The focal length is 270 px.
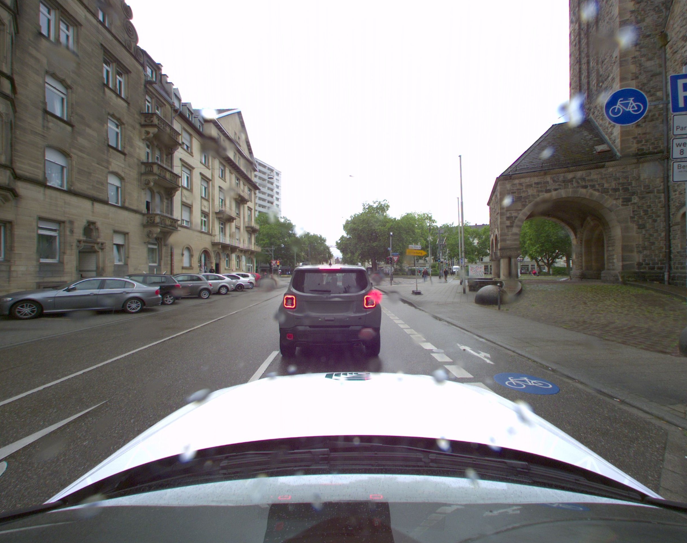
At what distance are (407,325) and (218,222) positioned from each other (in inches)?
1206

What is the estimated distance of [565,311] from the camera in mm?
8751

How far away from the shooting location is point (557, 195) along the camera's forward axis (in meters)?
15.1

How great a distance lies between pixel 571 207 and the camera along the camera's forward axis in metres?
17.4

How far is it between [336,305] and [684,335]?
583cm

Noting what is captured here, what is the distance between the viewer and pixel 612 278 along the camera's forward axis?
1471 cm

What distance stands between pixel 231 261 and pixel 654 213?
124 ft

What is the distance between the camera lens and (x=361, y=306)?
179 inches

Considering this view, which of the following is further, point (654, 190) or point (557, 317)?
point (654, 190)

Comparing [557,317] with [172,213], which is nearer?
[557,317]

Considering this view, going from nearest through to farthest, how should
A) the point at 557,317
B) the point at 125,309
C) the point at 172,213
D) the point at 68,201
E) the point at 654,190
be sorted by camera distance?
the point at 557,317
the point at 125,309
the point at 654,190
the point at 68,201
the point at 172,213

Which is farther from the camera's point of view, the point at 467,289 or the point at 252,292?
the point at 252,292

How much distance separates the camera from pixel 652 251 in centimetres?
1356

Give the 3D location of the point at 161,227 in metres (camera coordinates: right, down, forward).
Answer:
(-13.49, -3.21, 20.27)

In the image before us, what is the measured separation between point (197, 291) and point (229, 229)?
2096cm

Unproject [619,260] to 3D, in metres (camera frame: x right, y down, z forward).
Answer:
(14.32, -0.58, 14.26)

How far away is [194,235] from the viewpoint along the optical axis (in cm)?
2690

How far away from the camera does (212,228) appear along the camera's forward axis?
101ft

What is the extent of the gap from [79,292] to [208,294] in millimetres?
7216

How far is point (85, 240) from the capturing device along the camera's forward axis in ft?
50.6

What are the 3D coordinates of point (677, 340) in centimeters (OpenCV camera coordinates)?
(581, 118, 480)

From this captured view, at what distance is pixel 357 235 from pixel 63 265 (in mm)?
65698

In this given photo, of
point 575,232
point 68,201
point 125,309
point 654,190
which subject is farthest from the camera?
point 575,232
